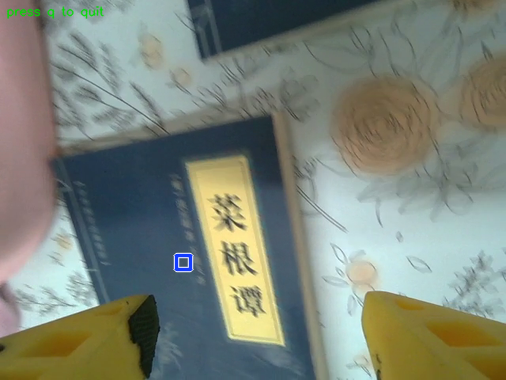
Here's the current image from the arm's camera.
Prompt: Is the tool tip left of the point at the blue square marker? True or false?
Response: False

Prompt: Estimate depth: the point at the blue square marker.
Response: 0.156 metres

